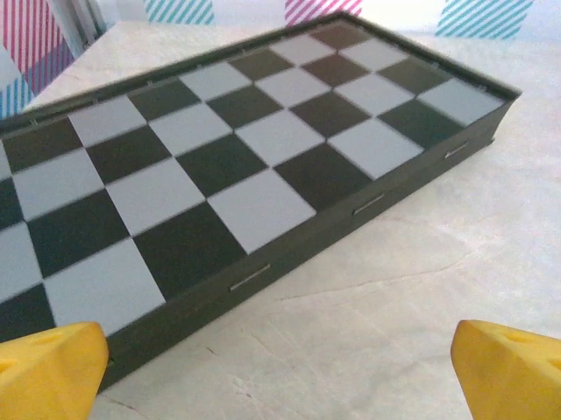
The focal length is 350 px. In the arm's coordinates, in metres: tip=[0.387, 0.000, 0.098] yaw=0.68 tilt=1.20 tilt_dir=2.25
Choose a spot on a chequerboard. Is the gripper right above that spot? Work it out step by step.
Chequerboard: at (135, 194)
Spot straight below the gripper: (276, 410)
Gap right in the image ≈ -0.074 m
Gap up in the image ≈ 0.090 m
Image right, in the arm's axes = (cos(yaw), sin(yaw)) = (cos(0.68), sin(0.68)) = (0.778, 0.629)
Image up, in the arm's axes = (-sin(yaw), cos(yaw)) = (-0.629, 0.778)
Move = gap right × image right + gap up × image up = -0.074 × (0.778, 0.629) + 0.090 × (-0.629, 0.778) = (-0.114, 0.023) m
Target = tip + move = (0.387, 0.000) + (-0.114, 0.023) = (0.273, 0.023) m
Distance to move = √((-0.114)² + 0.023²) = 0.116 m
Lined up (within 0.02 m)? 0.116 ≥ 0.02, so no
